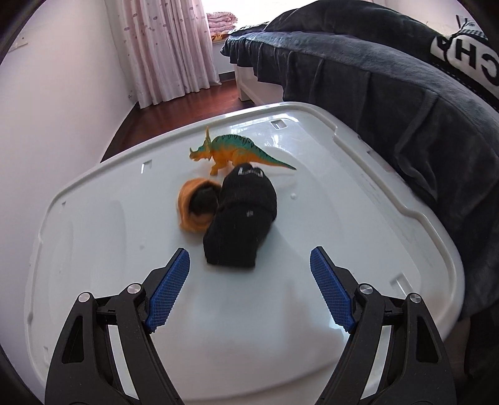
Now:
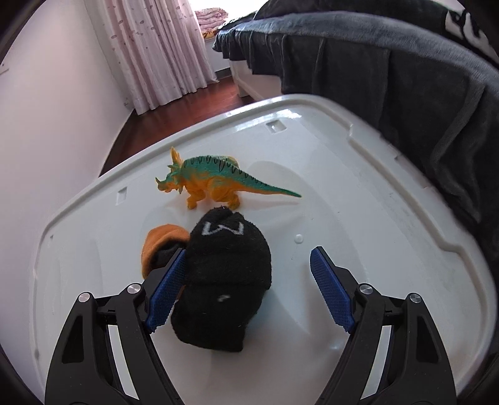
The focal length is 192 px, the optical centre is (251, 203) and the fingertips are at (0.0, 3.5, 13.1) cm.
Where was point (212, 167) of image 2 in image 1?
[238, 142]
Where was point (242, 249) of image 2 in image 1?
[263, 184]
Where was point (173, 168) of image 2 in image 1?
[207, 140]
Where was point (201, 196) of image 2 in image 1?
[224, 164]
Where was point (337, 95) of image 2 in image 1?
[328, 104]
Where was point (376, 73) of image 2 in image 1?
[359, 89]
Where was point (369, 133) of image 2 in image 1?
[349, 134]
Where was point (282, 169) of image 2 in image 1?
[282, 152]
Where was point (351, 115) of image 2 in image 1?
[337, 120]
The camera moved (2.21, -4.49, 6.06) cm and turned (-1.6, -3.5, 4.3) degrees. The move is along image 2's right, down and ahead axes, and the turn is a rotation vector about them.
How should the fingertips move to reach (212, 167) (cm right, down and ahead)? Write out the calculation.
Same point in image 1: (238, 142)
Lens distortion: small
Without the rotation = (238, 142) rotated by (1.6, 3.5, -4.3) degrees = (245, 137)
Parallax in x = 245 - 212 = 33 px
Pixels from centre = 245 - 251 = -6 px
Depth = (focal length * move right - pixels from centre * move ahead) / parallax = (192 * 2.21 - (-6) * 6.06) / 33 = (424.32 - (-36.36)) / 33 = 460.68 / 33 = 14.0 cm
Right of the camera = (x - centre x) * depth / focal length = (212 - 251) * 14.0 / 192 = -2.8 cm
Down from the camera = (y - centre y) * depth / focal length = (167 - 203) * 14.0 / 192 = -2.6 cm
Offset = (right, down, depth) - fingertips = (-2.8, -2.6, 14.0) - (0.0, 3.5, 13.1) = (-2.8, -6.1, 0.9) cm
Between the fingers? no
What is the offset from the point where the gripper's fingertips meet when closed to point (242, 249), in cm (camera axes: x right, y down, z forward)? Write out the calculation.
Same point in image 1: (263, 184)
Lens distortion: small
Without the rotation = (263, 184) rotated by (1.6, 3.5, -4.3) degrees = (273, 177)
Parallax in y = 177 - 249 = -72 px
Pixels from centre = 177 - 203 = -26 px
Depth = (focal length * move down - pixels from centre * move ahead) / parallax = (192 * (-4.49) - (-26) * 6.06) / (-72) = (-862.08 - (-157.56)) / (-72) = -704.52 / (-72) = 9.8 cm
Right of the camera = (x - centre x) * depth / focal length = (242 - 251) * 9.8 / 192 = -0.5 cm
Down from the camera = (y - centre y) * depth / focal length = (249 - 203) * 9.8 / 192 = 2.3 cm
Offset = (right, down, depth) - fingertips = (-0.5, 2.3, 9.8) - (0.0, 3.5, 13.1) = (-0.5, -1.2, -3.3) cm
Between the fingers? no
